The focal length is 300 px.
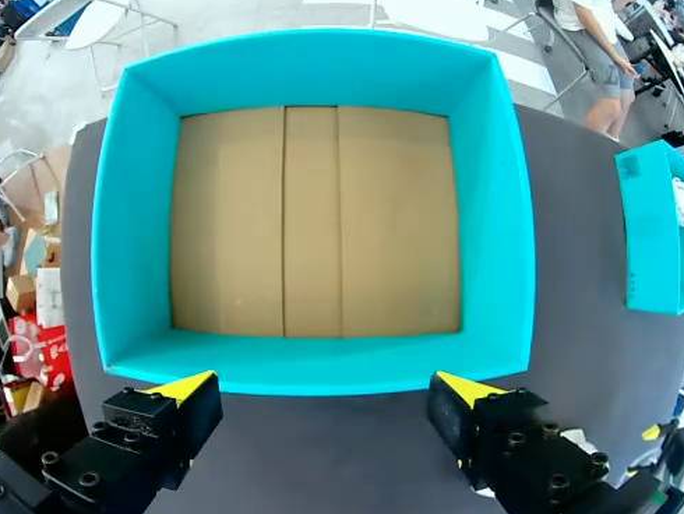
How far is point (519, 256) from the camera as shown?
0.725 feet

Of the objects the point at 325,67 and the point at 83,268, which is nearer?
the point at 325,67

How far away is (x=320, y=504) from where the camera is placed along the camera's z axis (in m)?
0.33

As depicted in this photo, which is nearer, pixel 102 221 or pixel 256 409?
pixel 102 221

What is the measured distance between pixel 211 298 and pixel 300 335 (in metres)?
0.12

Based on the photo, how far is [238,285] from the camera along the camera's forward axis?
325 mm

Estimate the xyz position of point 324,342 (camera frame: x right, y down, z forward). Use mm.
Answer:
(-18, 92, 306)

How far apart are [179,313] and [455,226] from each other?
0.36 metres

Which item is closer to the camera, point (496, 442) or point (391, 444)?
point (496, 442)

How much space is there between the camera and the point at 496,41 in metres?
1.15

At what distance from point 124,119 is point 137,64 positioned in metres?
0.06

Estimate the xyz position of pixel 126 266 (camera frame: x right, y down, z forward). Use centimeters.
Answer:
(-20.8, 0.7, 23.1)

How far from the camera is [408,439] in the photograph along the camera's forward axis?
1.108ft

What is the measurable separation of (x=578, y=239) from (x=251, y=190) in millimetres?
489

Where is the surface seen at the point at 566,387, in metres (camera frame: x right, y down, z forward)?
(0.384, 0.215, 0.357)

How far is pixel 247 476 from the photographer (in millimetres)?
323

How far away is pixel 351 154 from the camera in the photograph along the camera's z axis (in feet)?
1.10

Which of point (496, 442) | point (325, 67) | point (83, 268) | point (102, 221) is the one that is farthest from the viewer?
point (83, 268)

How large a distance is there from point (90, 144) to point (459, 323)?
2.000ft

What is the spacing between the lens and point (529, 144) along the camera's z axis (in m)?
0.36

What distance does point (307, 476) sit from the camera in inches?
12.91

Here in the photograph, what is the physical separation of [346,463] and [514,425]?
360 mm

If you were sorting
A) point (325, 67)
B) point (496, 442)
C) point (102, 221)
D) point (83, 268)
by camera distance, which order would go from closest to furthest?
1. point (496, 442)
2. point (102, 221)
3. point (325, 67)
4. point (83, 268)
